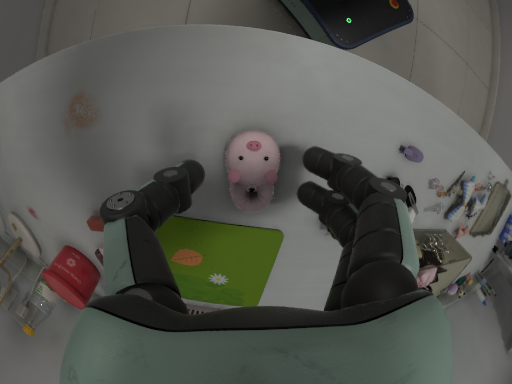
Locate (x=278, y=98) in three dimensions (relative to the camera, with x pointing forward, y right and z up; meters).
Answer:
(0.165, 0.020, 0.085)

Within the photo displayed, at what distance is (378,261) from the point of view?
4.8 centimetres

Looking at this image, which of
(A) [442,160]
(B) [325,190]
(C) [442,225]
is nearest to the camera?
(B) [325,190]

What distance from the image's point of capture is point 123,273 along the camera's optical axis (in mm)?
51

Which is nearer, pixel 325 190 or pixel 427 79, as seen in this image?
pixel 325 190

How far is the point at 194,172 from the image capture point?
0.14 metres

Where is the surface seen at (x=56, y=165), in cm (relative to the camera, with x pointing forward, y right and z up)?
(18.2, -29.2, 3.9)

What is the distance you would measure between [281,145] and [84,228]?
0.33 m

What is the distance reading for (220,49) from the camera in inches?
5.51

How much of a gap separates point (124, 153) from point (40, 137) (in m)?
0.18

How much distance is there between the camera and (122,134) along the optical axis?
0.17 m

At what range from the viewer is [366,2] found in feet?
1.31

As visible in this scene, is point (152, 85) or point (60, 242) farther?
point (60, 242)

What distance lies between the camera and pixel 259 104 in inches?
6.58

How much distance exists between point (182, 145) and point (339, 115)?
0.518 ft

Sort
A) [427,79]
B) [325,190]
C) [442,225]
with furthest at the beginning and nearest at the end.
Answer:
[427,79], [442,225], [325,190]

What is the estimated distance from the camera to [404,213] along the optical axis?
0.07 metres

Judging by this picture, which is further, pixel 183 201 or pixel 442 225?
pixel 442 225

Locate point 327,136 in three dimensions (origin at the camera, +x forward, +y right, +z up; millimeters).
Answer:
(183, 71, 55)

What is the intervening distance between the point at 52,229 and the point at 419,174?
64.9 centimetres

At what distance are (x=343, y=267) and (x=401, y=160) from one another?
0.19m

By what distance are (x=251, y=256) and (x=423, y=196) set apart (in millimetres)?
274

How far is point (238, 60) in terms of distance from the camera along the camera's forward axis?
0.15m
